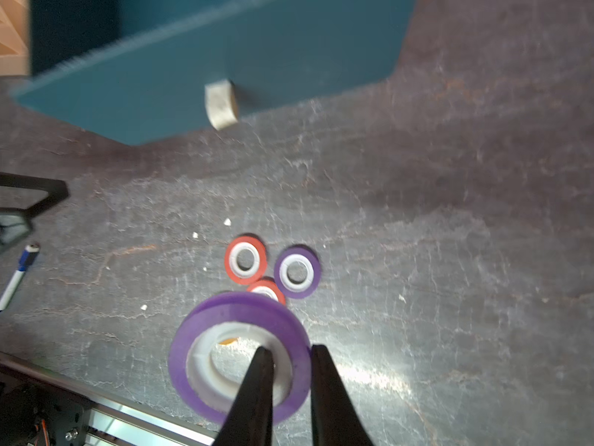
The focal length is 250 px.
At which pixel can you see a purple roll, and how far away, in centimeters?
(230, 306), 8.6 centimeters

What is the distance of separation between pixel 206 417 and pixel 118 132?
15.6cm

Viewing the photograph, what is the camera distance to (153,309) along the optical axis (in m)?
0.330

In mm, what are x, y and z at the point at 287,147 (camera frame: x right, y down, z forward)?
(-13, -89, 312)

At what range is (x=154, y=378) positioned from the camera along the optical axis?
32.1cm

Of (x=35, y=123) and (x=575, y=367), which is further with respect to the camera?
(x=35, y=123)

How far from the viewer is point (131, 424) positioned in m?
0.321

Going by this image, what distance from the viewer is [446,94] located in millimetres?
281

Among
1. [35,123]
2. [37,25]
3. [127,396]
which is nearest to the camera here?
[37,25]

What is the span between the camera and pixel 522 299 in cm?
25.2

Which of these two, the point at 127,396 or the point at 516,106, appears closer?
the point at 516,106

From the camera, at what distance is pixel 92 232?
0.360 metres

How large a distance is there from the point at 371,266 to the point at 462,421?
16.0 cm

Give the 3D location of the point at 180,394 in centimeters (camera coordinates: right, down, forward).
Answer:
(-4.4, 6.0, 9.4)

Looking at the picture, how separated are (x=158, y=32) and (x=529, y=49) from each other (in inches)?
14.22

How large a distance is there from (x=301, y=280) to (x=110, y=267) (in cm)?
27.6

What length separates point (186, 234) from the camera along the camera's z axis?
330 mm

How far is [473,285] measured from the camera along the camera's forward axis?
0.261 m
